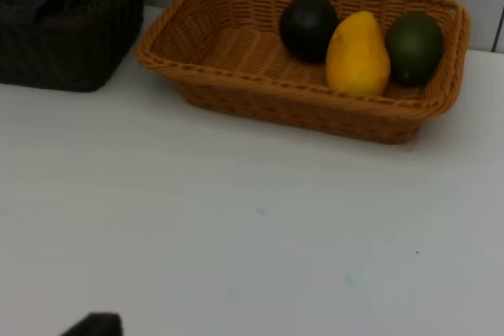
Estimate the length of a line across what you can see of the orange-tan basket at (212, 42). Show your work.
Physical size ≈ 30.1 cm
Opposite edges: (150, 26), (462, 78)
Size in pixels = √((462 - 150)² + (78 - 26)²) = 316 px
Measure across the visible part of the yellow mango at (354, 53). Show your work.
Physical size ≈ 5.9 cm
Opposite edges: (327, 53), (387, 53)
Size in pixels = 387 - 327 = 60 px
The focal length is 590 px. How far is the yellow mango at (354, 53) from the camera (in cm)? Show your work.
Depth = focal length · physical size / size in pixels = 590 · 5.9 / 60 = 58.0 cm
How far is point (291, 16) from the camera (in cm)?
61.1
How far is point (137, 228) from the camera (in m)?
0.497
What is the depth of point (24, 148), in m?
0.561
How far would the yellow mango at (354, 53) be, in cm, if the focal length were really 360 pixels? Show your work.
Depth = focal length · physical size / size in pixels = 360 · 5.9 / 60 = 35.4 cm
